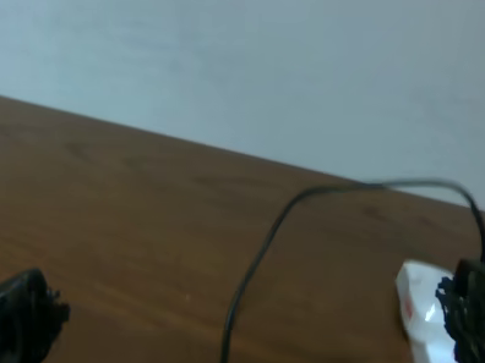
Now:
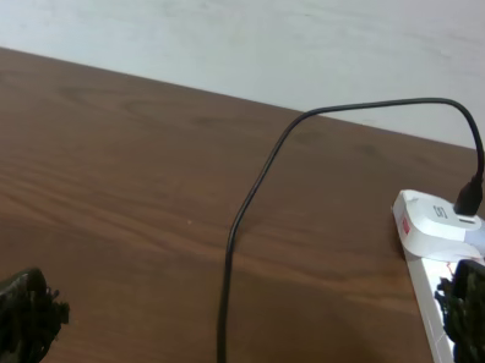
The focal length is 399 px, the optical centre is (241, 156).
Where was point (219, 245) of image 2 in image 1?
[217, 324]
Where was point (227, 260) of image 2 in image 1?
[225, 343]
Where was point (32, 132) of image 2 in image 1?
[34, 192]
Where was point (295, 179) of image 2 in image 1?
[297, 246]
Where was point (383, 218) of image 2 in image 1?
[387, 291]
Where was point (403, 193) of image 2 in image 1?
[406, 268]
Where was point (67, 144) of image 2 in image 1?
[68, 207]
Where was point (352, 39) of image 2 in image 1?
[354, 100]
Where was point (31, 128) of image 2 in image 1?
[33, 188]
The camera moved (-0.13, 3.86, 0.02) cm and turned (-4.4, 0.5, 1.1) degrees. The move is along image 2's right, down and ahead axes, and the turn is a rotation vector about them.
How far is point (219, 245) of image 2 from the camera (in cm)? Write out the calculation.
In image 1: (217, 324)
Lens distortion: small
Corrected for the turn = (217, 324) rotated by (4.4, -0.5, -1.1) degrees = (217, 290)
Parallax in y = 290 - 245 = 45 px
Pixels from centre = 290 - 156 = 134 px
Depth = (focal length * move down - pixels from centre * move ahead) / parallax = (399 * 3.86 - 134 * 0.02) / 45 = (1540.14 - 2.68) / 45 = 1537.46 / 45 = 34.2 cm
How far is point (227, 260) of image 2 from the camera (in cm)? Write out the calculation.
In image 1: (225, 343)
Lens distortion: small
Corrected for the turn = (225, 343) rotated by (4.4, -0.5, -1.1) degrees = (225, 307)
Parallax in y = 307 - 260 = 47 px
Pixels from centre = 307 - 156 = 151 px
Depth = (focal length * move down - pixels from centre * move ahead) / parallax = (399 * 3.86 - 151 * 0.02) / 47 = (1540.14 - 3.02) / 47 = 1537.12 / 47 = 32.7 cm
